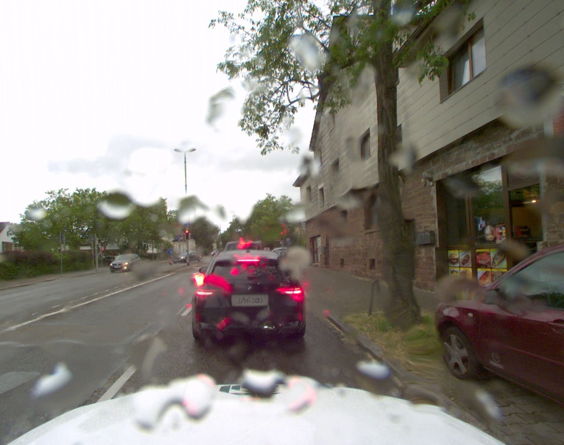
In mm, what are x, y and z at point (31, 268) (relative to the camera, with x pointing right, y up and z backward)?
(-17291, -3113, -23001)

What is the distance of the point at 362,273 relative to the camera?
1571 cm

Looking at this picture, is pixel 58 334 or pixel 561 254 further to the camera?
pixel 58 334

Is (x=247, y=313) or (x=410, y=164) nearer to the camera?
(x=247, y=313)

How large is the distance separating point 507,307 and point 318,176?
19.2 metres

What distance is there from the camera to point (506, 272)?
11.3 ft

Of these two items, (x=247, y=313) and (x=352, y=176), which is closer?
(x=247, y=313)

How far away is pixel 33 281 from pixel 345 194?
18.5m

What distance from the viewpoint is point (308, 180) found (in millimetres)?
25042

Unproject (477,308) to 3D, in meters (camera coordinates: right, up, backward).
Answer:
(1.84, -0.83, -3.66)

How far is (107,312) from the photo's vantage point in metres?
8.43

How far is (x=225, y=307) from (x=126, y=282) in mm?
12985

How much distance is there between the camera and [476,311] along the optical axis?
12.0 feet

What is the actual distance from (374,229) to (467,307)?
1083cm

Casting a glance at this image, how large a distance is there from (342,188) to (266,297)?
1297 cm

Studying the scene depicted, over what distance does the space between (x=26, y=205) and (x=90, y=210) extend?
30.3 feet

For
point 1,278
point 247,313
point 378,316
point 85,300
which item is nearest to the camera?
point 247,313

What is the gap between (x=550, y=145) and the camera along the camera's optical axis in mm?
6865

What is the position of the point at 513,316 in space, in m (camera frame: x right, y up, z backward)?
(1.91, -0.79, -3.23)

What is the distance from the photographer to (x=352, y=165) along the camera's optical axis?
53.5 feet

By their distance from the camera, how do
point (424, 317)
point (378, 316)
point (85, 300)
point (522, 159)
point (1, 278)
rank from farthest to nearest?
point (1, 278) → point (85, 300) → point (522, 159) → point (378, 316) → point (424, 317)

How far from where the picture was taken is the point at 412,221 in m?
12.1

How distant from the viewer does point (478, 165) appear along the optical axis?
890 cm
